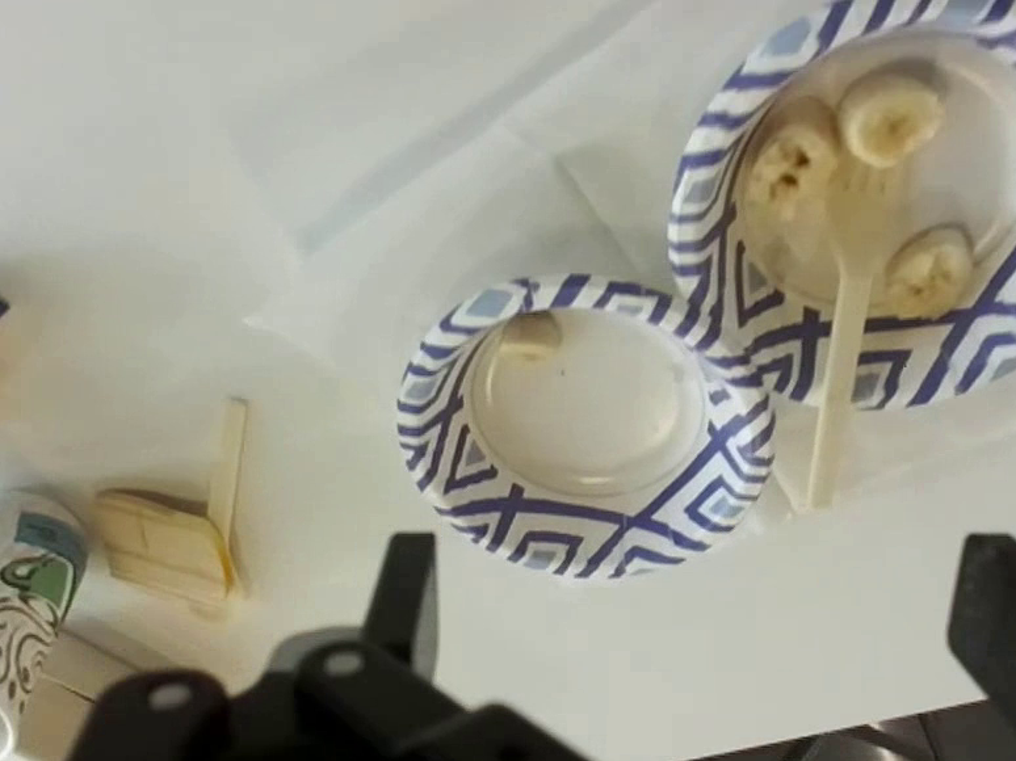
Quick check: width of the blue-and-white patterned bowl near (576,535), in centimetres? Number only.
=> 14.8
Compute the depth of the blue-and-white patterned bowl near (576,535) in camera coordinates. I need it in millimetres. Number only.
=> 433
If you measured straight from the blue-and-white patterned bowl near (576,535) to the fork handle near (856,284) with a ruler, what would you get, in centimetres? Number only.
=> 16.2
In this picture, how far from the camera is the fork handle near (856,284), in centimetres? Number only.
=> 34.0
